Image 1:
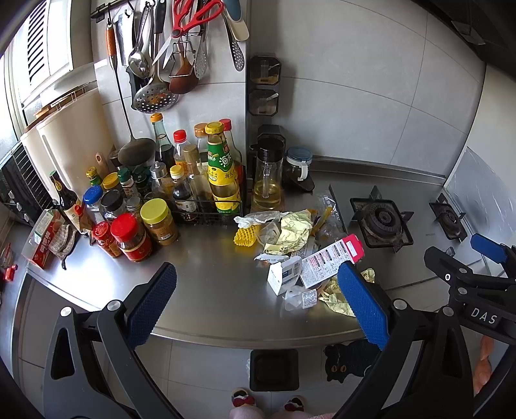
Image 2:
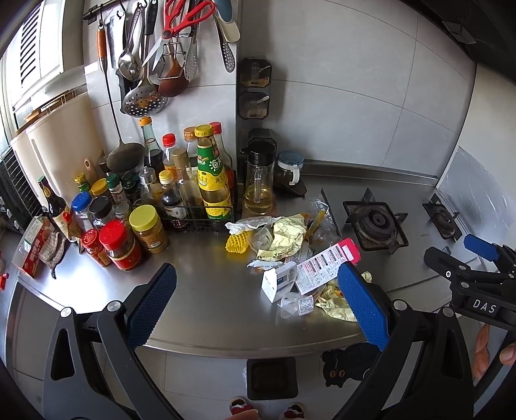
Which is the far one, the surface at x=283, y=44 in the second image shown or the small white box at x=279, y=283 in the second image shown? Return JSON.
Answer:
{"value": "surface at x=283, y=44 in the second image shown"}
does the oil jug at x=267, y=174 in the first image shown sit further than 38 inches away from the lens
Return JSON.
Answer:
{"value": false}
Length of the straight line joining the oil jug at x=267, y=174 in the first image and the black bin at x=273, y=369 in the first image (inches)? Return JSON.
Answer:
{"value_in": 32.3}
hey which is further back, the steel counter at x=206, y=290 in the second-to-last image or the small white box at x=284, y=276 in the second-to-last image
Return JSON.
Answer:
{"value": "steel counter"}
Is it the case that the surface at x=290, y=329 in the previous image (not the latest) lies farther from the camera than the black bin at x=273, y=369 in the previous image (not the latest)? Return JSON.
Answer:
{"value": false}
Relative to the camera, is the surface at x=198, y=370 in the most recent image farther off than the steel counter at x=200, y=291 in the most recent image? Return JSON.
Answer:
{"value": true}
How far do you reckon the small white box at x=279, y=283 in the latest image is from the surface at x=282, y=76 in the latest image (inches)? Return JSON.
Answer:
{"value_in": 21.5}
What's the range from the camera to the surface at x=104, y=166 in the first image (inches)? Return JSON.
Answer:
{"value_in": 18.0}
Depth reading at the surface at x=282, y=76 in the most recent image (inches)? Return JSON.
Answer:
{"value_in": 19.4}
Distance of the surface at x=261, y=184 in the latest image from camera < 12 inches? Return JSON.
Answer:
{"value": false}
